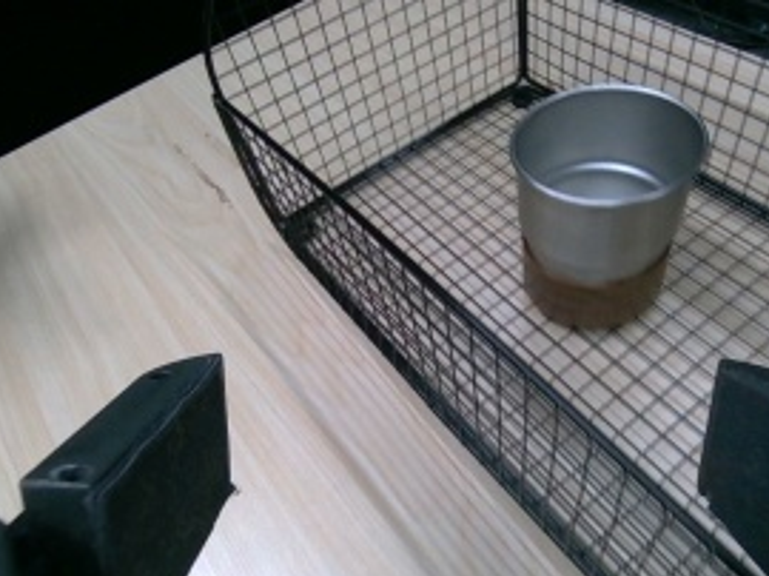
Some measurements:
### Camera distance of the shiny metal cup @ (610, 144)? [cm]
about 29.2 centimeters

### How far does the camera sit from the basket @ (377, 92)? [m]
about 0.457 meters

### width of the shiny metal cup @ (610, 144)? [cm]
about 6.4 centimeters

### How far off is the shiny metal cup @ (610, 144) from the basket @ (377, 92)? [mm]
about 222 millimeters

